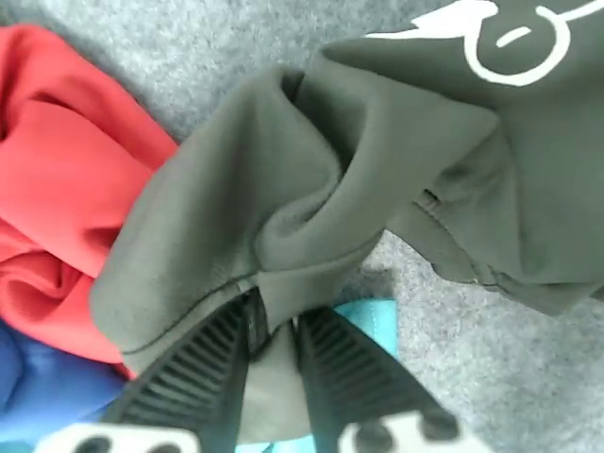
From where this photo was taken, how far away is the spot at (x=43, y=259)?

130 mm

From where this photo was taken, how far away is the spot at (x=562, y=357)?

209 mm

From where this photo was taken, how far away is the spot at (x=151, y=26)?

159 mm

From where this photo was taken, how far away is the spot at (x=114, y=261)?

120 mm

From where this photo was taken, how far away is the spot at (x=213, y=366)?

96 mm

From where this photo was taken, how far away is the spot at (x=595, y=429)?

224 mm

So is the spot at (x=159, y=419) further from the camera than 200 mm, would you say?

No

